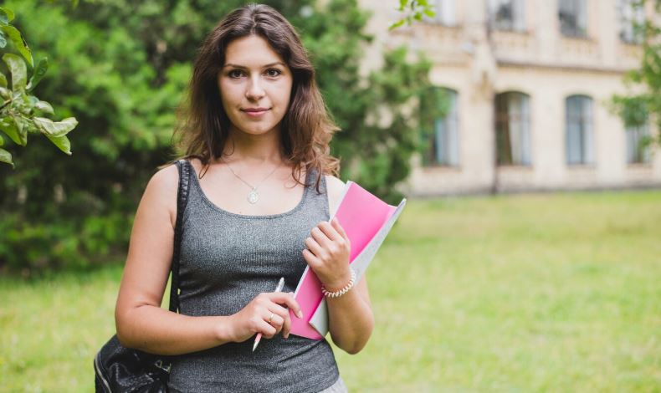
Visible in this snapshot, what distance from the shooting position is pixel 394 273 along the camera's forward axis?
26.6 feet

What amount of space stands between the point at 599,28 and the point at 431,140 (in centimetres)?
818

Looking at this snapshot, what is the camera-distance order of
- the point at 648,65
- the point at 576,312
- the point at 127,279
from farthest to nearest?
the point at 648,65, the point at 576,312, the point at 127,279

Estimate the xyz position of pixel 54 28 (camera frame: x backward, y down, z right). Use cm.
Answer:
(-682, -170, -279)

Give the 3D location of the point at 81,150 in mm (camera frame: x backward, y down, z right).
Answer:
(-7715, -522, -2848)

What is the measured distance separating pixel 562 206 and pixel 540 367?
44.4 feet

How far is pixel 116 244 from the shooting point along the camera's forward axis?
910 cm

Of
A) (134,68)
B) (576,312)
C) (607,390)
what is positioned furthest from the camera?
(134,68)

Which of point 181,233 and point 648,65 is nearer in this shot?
point 181,233

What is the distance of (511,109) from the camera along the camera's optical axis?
2228 cm

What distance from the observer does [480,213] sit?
52.7ft

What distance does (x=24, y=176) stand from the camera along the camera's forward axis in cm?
733

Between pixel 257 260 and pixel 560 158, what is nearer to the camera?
pixel 257 260

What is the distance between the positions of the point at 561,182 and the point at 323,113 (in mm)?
22422

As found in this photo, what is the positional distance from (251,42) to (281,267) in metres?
0.60

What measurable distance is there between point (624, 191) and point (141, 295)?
25.0 m

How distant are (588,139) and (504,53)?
4.85 meters

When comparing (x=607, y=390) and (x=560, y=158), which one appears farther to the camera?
(x=560, y=158)

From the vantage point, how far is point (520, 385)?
4.41 meters

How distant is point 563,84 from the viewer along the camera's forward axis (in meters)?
22.9

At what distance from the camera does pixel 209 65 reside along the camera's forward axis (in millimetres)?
1829

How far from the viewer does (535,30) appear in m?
22.3

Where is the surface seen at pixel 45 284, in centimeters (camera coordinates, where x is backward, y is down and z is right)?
(-734, 96, -310)
